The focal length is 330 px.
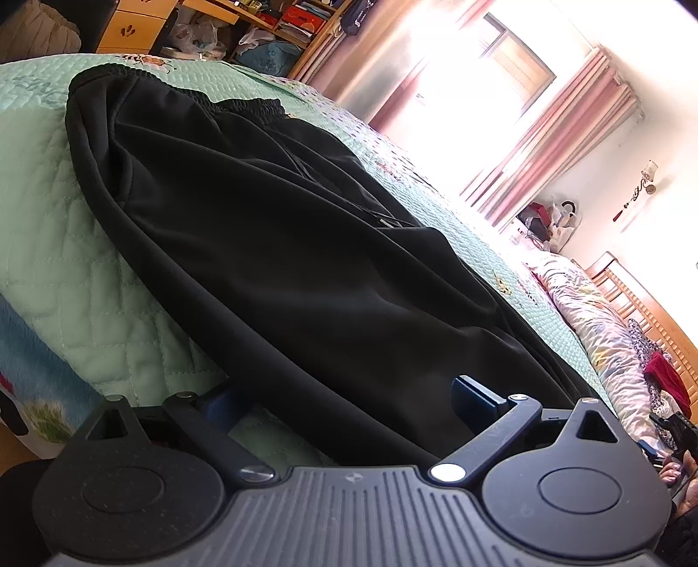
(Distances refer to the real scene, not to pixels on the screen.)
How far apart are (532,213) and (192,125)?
2.670 meters

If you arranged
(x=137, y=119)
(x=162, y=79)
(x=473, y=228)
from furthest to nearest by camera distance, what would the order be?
(x=473, y=228), (x=162, y=79), (x=137, y=119)

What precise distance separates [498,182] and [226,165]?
2642 millimetres

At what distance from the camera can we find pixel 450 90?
6.737ft

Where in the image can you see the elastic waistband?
(244, 104)

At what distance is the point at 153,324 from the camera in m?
0.125

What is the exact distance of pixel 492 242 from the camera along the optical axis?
1.203m

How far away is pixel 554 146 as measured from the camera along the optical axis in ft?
6.778

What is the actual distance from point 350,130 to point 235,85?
0.571 m

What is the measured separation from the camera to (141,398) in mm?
104

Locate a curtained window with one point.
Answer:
[501, 100]

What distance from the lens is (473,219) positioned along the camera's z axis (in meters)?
1.328

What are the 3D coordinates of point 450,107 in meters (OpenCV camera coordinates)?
(0.757, -1.504, 2.132)

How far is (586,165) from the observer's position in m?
2.123

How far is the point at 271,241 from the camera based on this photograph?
7.04 inches

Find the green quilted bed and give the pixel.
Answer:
(65, 279)

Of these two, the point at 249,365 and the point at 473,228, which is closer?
the point at 249,365

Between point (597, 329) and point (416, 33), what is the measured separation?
2.229 meters

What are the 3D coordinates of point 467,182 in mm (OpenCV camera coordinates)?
(931, -964, 2431)

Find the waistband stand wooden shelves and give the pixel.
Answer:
(279,22)

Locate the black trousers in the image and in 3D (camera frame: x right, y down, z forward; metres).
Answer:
(305, 271), at (-0.027, -0.017, 0.183)

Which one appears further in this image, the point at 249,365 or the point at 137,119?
the point at 137,119
